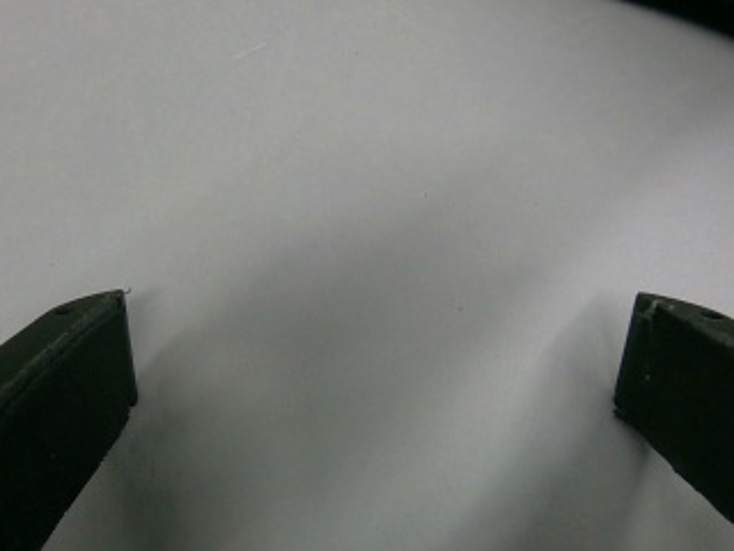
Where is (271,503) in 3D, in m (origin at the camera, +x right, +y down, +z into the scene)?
(-0.020, 0.047, 0.100)

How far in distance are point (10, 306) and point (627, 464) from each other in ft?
0.47

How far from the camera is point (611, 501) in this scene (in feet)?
0.35

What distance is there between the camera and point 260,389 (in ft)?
0.36

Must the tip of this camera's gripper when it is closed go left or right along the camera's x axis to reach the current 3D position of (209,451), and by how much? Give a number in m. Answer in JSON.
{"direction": "left", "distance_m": 0.034}

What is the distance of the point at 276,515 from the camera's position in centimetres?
9.9

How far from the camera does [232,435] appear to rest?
10.5 cm

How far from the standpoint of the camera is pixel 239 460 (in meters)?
0.10

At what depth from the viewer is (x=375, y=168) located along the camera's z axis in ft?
0.45

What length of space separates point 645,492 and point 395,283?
0.220 feet

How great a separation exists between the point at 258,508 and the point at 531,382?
0.215ft

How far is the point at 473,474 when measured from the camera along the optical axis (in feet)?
0.35

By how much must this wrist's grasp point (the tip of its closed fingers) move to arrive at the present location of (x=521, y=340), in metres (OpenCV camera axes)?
(0.034, 0.007, 0.003)

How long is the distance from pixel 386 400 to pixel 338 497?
23 mm

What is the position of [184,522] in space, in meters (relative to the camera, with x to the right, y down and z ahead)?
(-0.037, 0.050, 0.099)

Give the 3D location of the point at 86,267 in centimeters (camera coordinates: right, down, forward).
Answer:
(-7.1, -0.2, 12.0)

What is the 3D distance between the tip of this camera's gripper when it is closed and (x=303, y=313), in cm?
1.6

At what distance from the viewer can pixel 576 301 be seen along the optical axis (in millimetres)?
125

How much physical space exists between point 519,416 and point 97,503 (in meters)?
0.09

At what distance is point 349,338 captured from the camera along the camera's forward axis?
0.12 m

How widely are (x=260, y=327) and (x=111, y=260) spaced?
44mm
